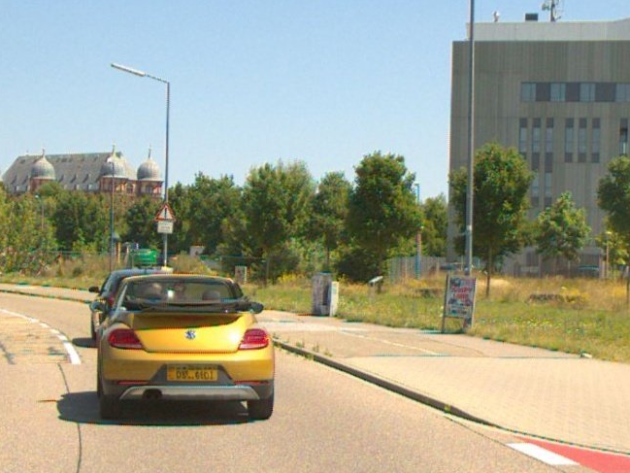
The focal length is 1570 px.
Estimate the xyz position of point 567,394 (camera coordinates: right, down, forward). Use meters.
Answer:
(2.95, 1.77, 18.36)

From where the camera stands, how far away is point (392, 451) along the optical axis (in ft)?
44.7

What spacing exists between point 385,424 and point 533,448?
2228 mm

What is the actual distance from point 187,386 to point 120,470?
2.83 m

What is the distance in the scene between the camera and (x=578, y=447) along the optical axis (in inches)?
550

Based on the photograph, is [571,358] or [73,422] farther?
[571,358]

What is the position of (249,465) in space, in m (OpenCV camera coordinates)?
(-0.52, 1.74, 12.47)

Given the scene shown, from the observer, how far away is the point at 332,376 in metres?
22.3

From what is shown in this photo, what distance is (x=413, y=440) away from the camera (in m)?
14.5

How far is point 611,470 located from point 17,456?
4.85 metres

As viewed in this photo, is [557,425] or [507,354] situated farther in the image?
[507,354]

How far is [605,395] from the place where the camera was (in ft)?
60.3

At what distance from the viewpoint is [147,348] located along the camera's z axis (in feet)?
49.5

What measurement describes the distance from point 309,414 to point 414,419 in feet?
3.81

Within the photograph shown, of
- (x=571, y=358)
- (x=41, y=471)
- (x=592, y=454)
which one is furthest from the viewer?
(x=571, y=358)

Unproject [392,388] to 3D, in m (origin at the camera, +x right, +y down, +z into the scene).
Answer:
(1.01, 1.87, 20.33)

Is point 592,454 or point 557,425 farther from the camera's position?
point 557,425

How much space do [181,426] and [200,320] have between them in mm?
1019

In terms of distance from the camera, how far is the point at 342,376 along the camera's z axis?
2229cm

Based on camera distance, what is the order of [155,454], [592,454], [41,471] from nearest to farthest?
[41,471] → [592,454] → [155,454]

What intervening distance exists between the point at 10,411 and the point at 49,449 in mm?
3671

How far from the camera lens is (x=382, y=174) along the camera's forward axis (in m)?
79.1

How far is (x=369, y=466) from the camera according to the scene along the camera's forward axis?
12.5 m
